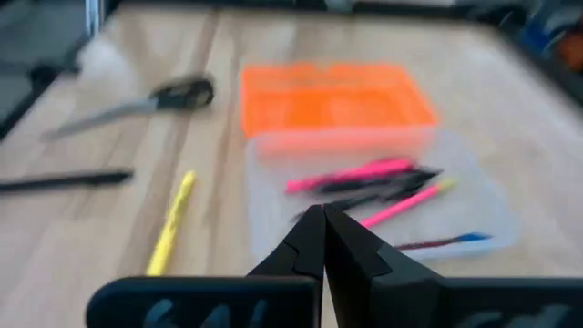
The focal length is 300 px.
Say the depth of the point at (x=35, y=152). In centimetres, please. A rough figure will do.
29 centimetres.
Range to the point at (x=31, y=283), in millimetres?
213 millimetres.
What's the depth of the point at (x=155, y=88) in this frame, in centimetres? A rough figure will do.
38 centimetres.
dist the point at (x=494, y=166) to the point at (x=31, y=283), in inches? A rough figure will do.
18 inches.
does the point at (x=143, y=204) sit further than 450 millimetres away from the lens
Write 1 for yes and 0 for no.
0
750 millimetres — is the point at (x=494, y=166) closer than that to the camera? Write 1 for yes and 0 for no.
1
